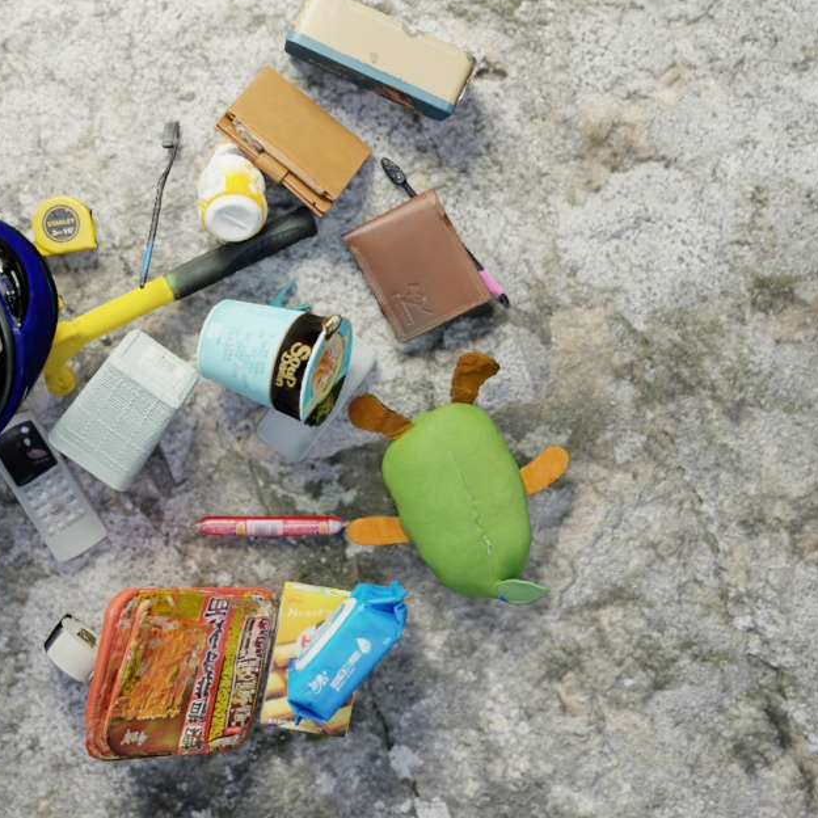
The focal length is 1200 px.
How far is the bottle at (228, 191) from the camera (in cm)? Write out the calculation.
Endpoints: (228, 140), (228, 242)
True size ≈ 9.4 cm
Size in the image = 242 - 140 = 102 px
Distance from the camera = focal length × true size / size in the image = 1200 × 9.4 / 102 = 110.6 cm
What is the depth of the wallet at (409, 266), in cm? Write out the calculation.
Endpoints: (387, 211), (448, 322)
True size ≈ 12.2 cm
Size in the image = √((448 - 387)² + (322 - 211)²) = 127 px
Distance from the camera = focal length × true size / size in the image = 1200 × 12.2 / 127 = 115.3 cm
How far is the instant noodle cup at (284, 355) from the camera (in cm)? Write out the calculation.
Endpoints: (198, 348), (348, 373)
True size ≈ 14.1 cm
Size in the image = √((348 - 198)² + (373 - 348)²) = 152 px
Distance from the camera = focal length × true size / size in the image = 1200 × 14.1 / 152 = 111.3 cm
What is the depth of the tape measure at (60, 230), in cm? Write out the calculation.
Endpoints: (31, 226), (94, 226)
True size ≈ 6.0 cm
Size in the image = 94 - 31 = 63 px
Distance from the camera = focal length × true size / size in the image = 1200 × 6.0 / 63 = 114.3 cm
